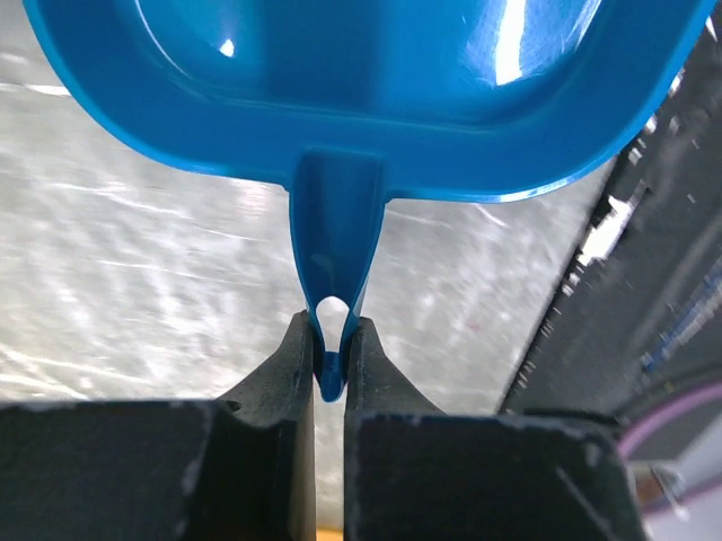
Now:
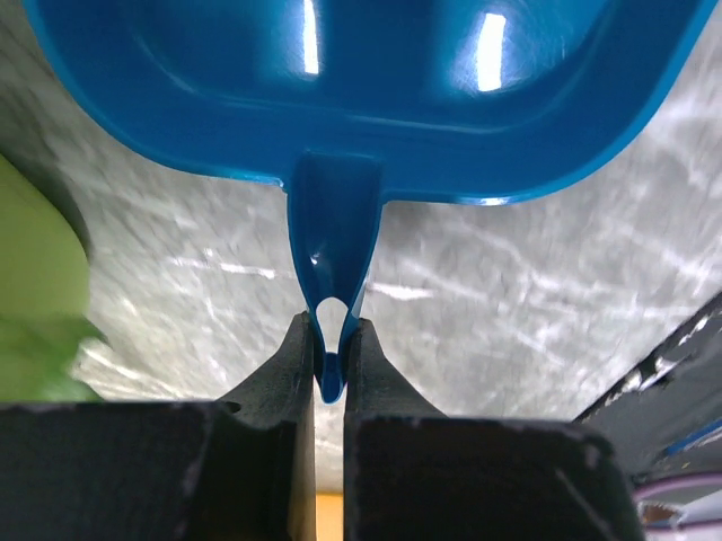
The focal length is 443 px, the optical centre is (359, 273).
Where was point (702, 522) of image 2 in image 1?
[701, 485]
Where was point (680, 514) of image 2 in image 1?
[676, 477]
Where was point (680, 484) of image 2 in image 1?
[668, 410]
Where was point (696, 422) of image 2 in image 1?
[670, 309]
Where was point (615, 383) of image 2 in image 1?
[570, 257]
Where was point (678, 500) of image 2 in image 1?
[670, 451]
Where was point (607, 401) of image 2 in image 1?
[566, 290]
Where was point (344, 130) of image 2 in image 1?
moved
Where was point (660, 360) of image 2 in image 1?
[611, 199]
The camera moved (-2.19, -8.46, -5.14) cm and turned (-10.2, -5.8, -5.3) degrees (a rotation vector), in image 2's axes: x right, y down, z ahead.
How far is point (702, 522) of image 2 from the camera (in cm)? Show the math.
In image 1: (701, 485)
Lens distortion: small
Corrected for the turn = (701, 485) rotated by (10.2, 5.8, 5.3) degrees = (730, 440)
Parallax in y = 440 - 522 = -82 px
Pixels from centre = 440 - 273 = 167 px
Depth = (focal length * move down - pixels from centre * move ahead) / parallax = (443 * (-8.46) - 167 * (-5.14)) / (-82) = (-3747.78 - (-858.38)) / (-82) = -2889.4 / (-82) = 35.2 cm
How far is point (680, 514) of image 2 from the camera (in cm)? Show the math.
In image 1: (676, 477)
Lens distortion: small
Corrected for the turn = (676, 477) rotated by (10.2, 5.8, 5.3) degrees = (705, 429)
Parallax in y = 429 - 514 = -85 px
Pixels from centre = 429 - 273 = 156 px
Depth = (focal length * move down - pixels from centre * move ahead) / parallax = (443 * (-8.46) - 156 * (-5.14)) / (-85) = (-3747.78 - (-801.84)) / (-85) = -2945.94 / (-85) = 34.7 cm
